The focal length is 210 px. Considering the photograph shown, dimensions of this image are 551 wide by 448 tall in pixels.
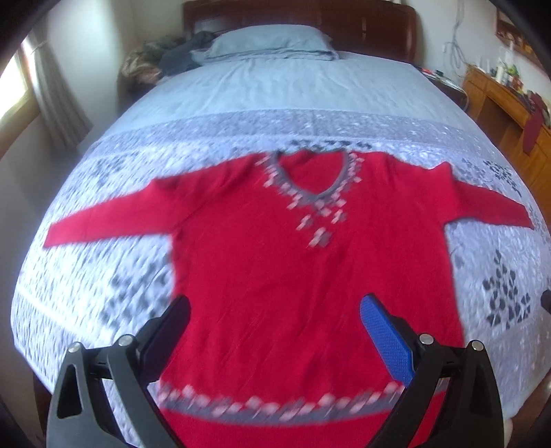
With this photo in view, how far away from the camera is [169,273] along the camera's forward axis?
278 millimetres

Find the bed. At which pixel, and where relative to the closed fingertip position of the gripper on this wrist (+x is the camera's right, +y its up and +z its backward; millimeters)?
(310, 97), offset (119, 495, -465)

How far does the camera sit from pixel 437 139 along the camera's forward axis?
0.432 meters

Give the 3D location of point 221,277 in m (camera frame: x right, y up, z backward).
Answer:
(-0.070, -0.057, -0.271)

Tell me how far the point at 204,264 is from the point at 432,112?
890 mm

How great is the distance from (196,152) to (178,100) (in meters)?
0.455

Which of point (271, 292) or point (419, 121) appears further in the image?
point (419, 121)

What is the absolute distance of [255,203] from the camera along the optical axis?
13.75 inches

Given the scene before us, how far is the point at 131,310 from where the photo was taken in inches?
9.41

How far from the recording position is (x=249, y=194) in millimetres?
362

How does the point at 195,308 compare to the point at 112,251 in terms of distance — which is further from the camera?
the point at 112,251

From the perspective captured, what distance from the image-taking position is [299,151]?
42.2 cm

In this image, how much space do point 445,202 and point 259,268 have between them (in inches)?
13.95

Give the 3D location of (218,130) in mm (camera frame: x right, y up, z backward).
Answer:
(-150, 276, -502)

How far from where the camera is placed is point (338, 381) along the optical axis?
187mm

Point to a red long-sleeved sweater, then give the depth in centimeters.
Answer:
(293, 248), 29.5 centimeters

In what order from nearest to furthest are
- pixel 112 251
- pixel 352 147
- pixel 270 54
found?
pixel 112 251 < pixel 352 147 < pixel 270 54

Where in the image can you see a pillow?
[272,43]

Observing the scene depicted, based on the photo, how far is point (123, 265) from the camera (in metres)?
0.283

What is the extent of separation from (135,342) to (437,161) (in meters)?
0.600
